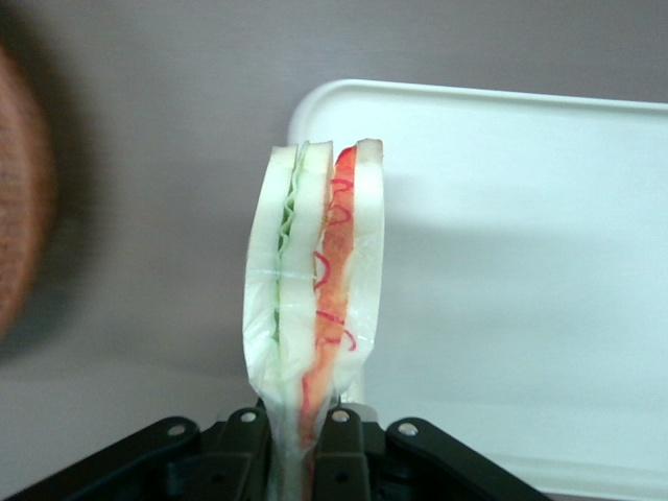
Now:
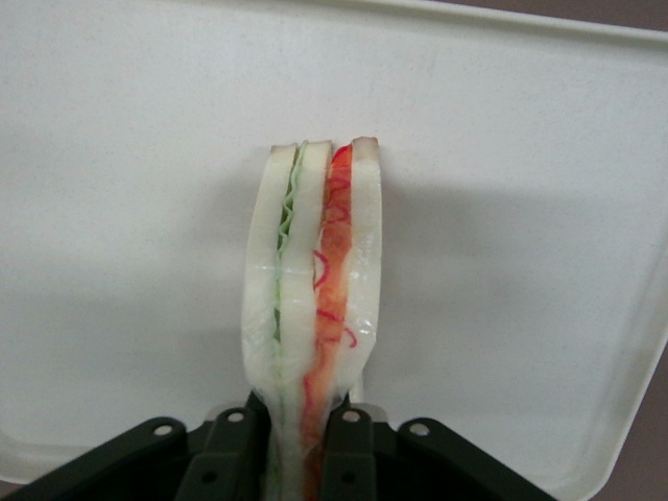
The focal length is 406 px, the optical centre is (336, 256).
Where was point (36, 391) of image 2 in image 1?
hidden
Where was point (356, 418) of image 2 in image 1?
on the gripper
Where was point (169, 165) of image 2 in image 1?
[473, 221]
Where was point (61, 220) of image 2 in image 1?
[385, 262]
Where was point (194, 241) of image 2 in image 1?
[482, 277]
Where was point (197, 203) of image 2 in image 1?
[489, 248]
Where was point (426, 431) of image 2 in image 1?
on the gripper
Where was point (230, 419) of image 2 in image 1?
on the gripper
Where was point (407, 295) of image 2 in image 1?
[644, 319]
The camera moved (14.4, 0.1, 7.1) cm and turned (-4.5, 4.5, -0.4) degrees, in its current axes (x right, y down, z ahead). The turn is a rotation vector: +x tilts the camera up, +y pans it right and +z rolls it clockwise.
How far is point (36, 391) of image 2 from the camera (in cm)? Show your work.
In image 1: hidden, so can't triangulate
Depth ≈ 22.5 cm
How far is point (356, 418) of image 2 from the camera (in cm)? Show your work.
In image 1: it moves with the camera, so can't triangulate
Depth ≈ 11.7 cm
